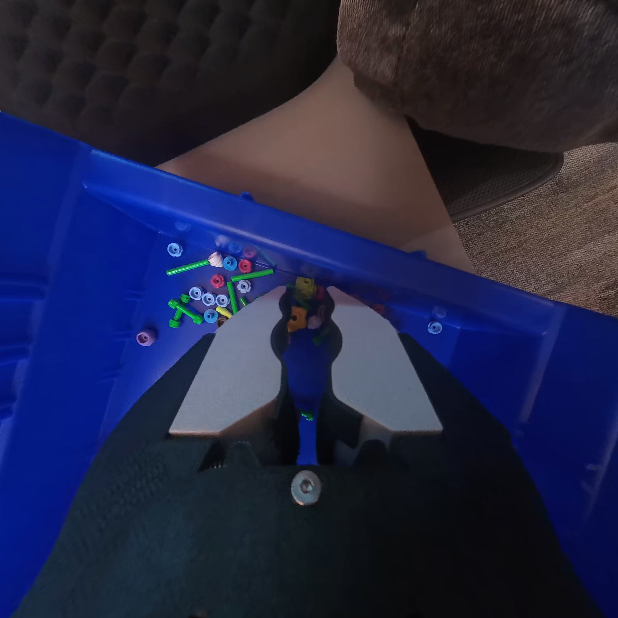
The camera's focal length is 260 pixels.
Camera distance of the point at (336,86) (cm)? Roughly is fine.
About 15 cm.

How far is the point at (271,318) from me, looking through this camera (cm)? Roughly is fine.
Its depth is about 10 cm.

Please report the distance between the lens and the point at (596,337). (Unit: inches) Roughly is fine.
About 4 in.

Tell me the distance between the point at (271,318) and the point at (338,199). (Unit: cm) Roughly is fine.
approx 9 cm

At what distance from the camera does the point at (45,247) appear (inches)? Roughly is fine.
Estimated at 4 in.

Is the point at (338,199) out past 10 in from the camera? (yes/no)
No.

